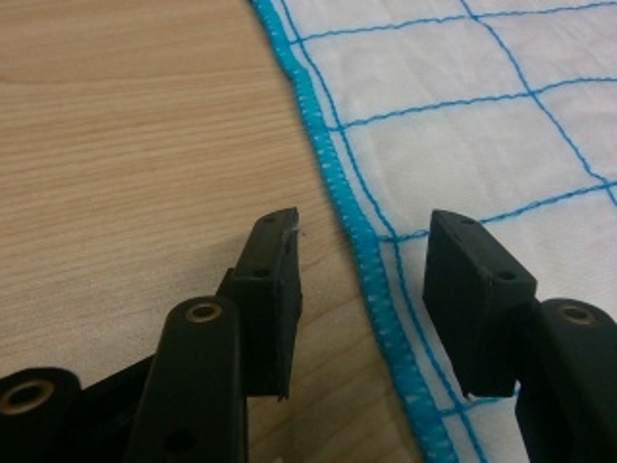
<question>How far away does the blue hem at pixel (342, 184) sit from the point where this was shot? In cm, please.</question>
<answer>About 13.0 cm.</answer>
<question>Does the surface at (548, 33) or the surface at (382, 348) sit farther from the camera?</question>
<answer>The surface at (548, 33).</answer>
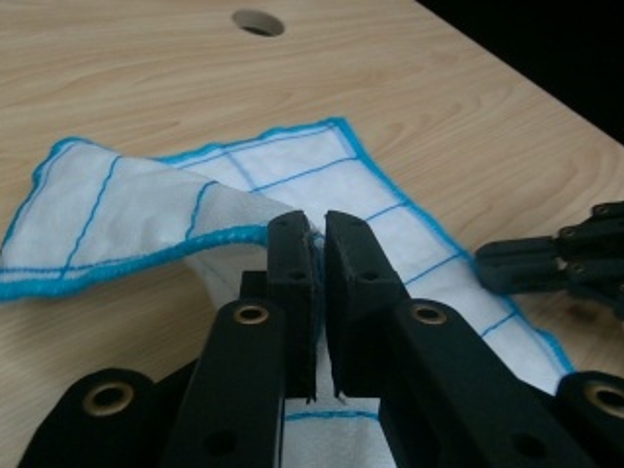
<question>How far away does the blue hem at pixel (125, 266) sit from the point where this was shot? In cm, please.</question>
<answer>About 17.1 cm.</answer>
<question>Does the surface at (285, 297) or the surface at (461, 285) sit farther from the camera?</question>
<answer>The surface at (461, 285).</answer>
